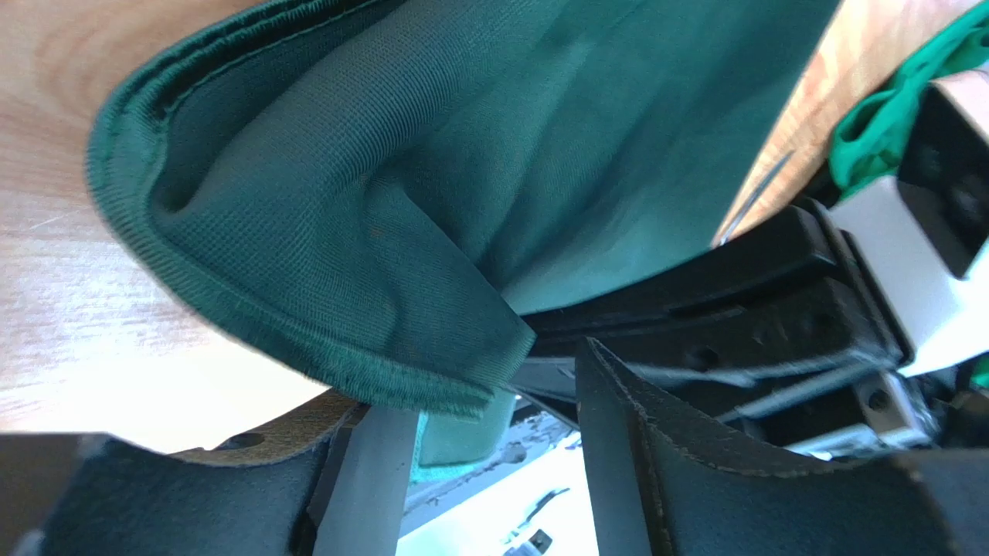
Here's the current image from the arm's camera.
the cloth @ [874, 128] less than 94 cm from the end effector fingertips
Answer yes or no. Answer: Yes
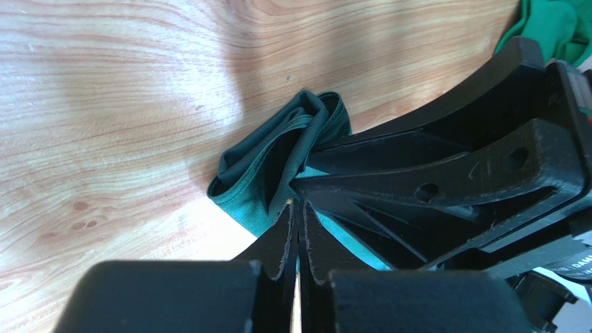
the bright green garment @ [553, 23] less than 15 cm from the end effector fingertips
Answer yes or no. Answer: No
